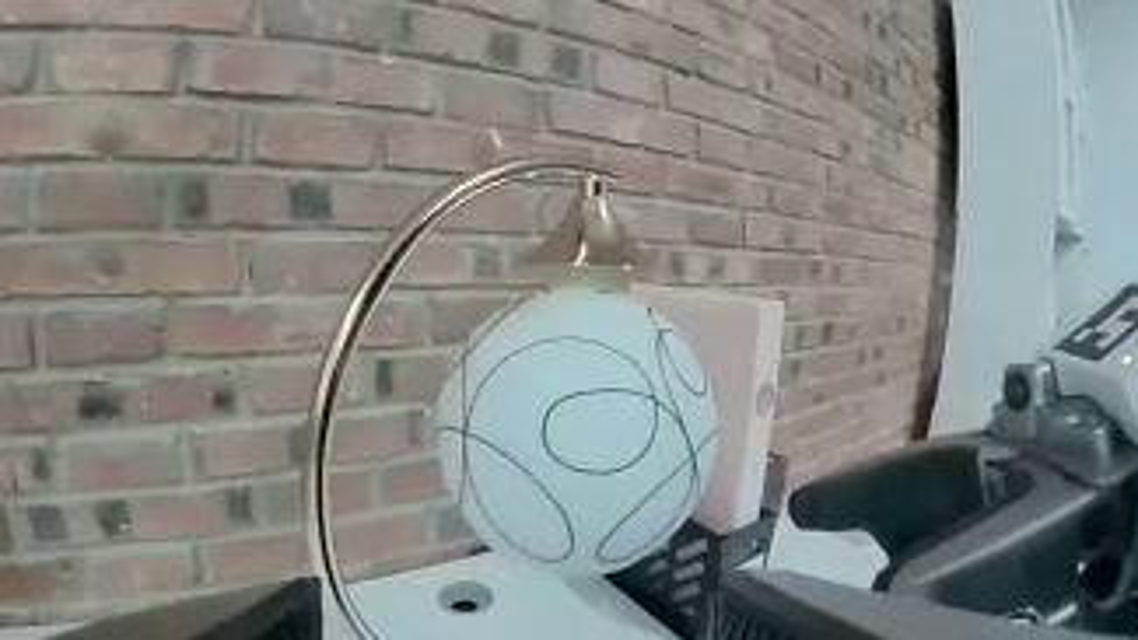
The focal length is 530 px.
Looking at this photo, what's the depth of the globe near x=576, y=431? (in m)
0.189 m
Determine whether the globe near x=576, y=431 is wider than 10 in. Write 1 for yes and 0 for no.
0
